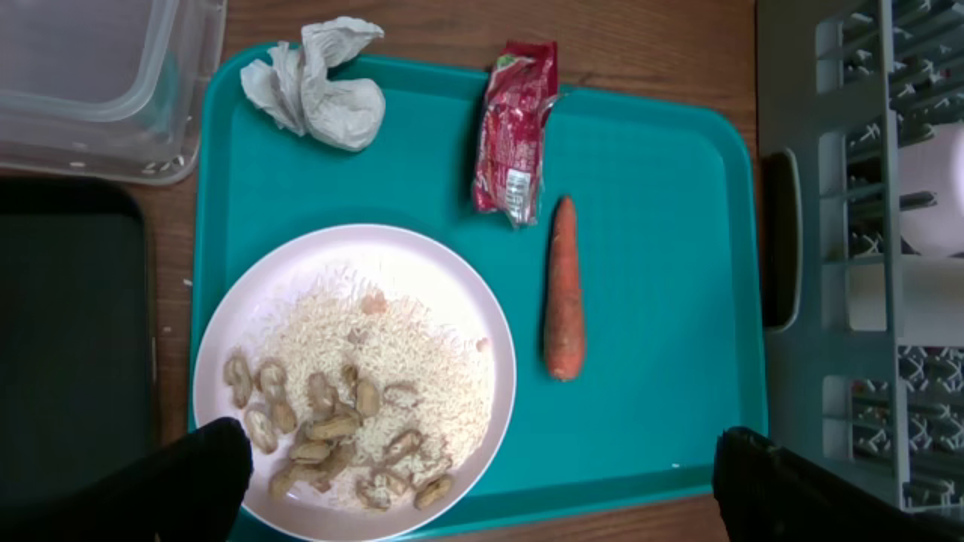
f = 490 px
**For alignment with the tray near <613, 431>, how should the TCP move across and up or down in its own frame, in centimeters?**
Right 9.7 centimeters; down 19.4 centimeters

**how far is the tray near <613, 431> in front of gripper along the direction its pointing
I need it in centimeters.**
20.3 centimeters

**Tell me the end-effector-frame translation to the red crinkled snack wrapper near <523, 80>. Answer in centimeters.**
Right 2.8 centimeters; up 4.3 centimeters; forward 29.0 centimeters

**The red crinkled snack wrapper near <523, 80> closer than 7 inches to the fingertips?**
No

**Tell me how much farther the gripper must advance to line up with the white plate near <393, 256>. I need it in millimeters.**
211 millimeters

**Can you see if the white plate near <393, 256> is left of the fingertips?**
Yes

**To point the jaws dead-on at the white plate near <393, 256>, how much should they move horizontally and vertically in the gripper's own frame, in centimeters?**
Left 5.6 centimeters; down 5.5 centimeters

